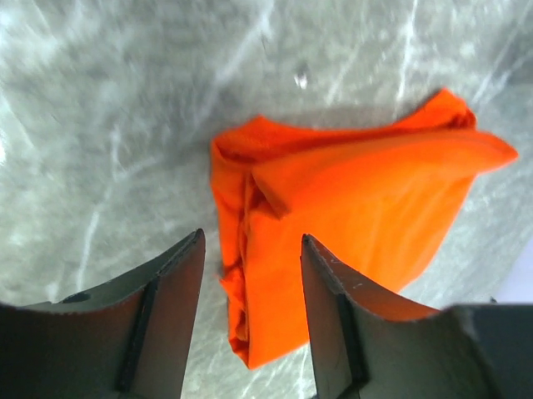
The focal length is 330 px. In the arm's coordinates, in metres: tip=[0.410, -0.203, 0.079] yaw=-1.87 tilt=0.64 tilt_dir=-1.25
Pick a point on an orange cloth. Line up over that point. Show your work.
Orange cloth: pixel (380, 193)
Going straight down, the gripper lands at: (200, 183)
Offset right in the picture ≈ 0.100 m
Offset up in the picture ≈ -0.009 m
Picture right, in the arm's axes = (cos(yaw), sin(yaw)) = (cos(-1.87), sin(-1.87)) = (-0.295, -0.956)
Picture up, in the arm's axes = (-sin(yaw), cos(yaw)) = (0.956, -0.295)
Move = offset right * picture right + offset up * picture up = 0.100 * (-0.295, -0.956) + (-0.009) * (0.956, -0.295) = (-0.038, -0.093) m
Target = tip + move = (0.410, -0.203) + (-0.038, -0.093) = (0.372, -0.296) m
Length of the move = sqrt((-0.038)^2 + (-0.093)^2) = 0.100 m
Lined up already (within 0.02 m)? 0.100 >= 0.02, so no
